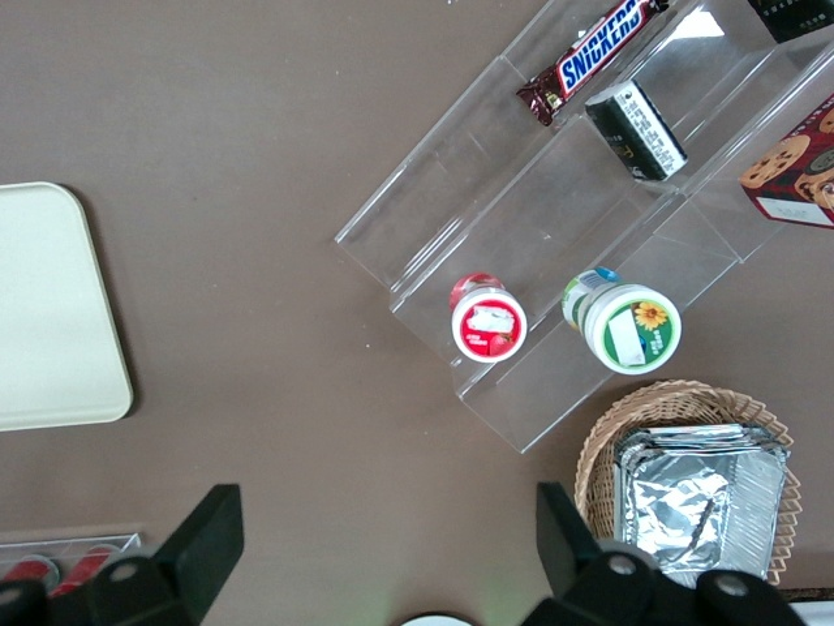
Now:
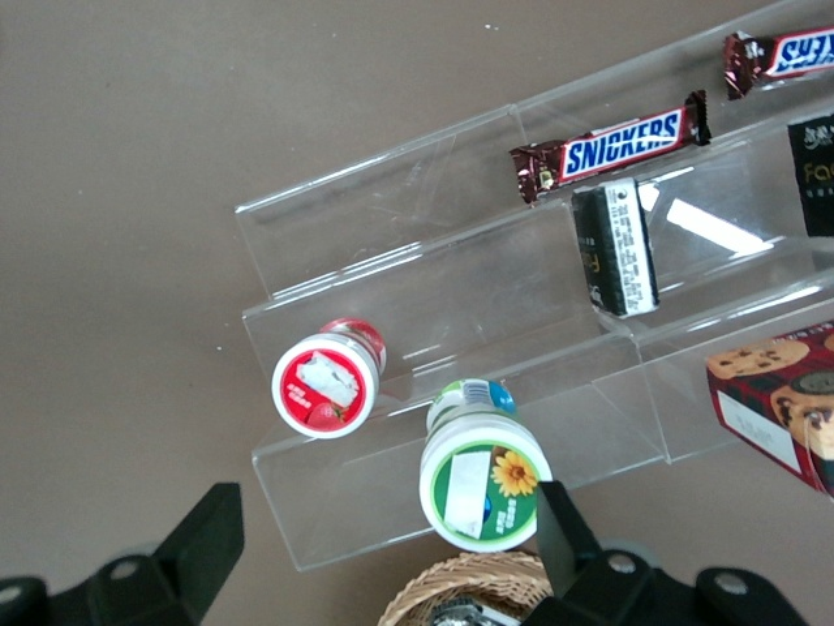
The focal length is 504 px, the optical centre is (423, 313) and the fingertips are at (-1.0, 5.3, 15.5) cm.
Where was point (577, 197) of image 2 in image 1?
[592, 109]
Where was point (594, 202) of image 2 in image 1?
[610, 110]
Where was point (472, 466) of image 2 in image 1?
[622, 322]
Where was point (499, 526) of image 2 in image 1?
[654, 350]
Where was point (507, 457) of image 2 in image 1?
[641, 306]
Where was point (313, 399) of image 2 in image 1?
[487, 337]
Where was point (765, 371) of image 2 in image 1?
[784, 169]
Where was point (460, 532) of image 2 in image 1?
[632, 365]
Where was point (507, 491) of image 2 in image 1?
[650, 326]
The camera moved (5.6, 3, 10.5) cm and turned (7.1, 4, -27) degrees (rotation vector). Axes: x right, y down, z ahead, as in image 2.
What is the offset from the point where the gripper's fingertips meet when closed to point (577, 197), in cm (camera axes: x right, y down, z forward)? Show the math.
In image 1: (592, 109)
Lens distortion: small
With the camera's turn undone = (592, 109) rotated by (-7.1, -4, 27) degrees = (606, 265)
Disparity in y = 265 − 197 = 68 px
Pixels from centre = 265 − 313 = -48 px
Depth = (focal length × move down − pixels from centre × move ahead) / disparity = (504 × 3 − (-48) × 10.5) / 68 = (1512 − (-504)) / 68 = 2016 / 68 = 29.6 cm
Right of the camera = (x − centre x) × depth / focal length = (577 − 423) × 29.6 / 504 = 9.0 cm
Down from the camera = (y − centre y) × depth / focal length = (197 − 313) × 29.6 / 504 = -6.8 cm
Offset = (right, down, depth) − fingertips = (9.0, -6.8, 29.6) − (-1.0, 5.3, 15.5) = (10.0, -12.1, 14.1) cm
Would closing now pinch that exact spot? no
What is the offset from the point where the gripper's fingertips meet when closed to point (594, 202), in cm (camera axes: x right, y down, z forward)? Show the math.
In image 1: (610, 110)
Lens distortion: small
With the camera's turn undone = (610, 110) rotated by (-7.1, -4, 27) degrees = (620, 273)
Disparity in y = 273 − 202 = 71 px
Pixels from centre = 273 − 313 = -40 px
Depth = (focal length × move down − pixels from centre × move ahead) / disparity = (504 × 3 − (-40) × 10.5) / 71 = (1512 − (-420)) / 71 = 1932 / 71 = 27.2 cm
Right of the camera = (x − centre x) × depth / focal length = (594 − 423) × 27.2 / 504 = 9.2 cm
Down from the camera = (y − centre y) × depth / focal length = (202 − 313) × 27.2 / 504 = -6.0 cm
Offset = (right, down, depth) − fingertips = (9.2, -6.0, 27.2) − (-1.0, 5.3, 15.5) = (10.2, -11.3, 11.7) cm
Would closing now pinch that exact spot? no
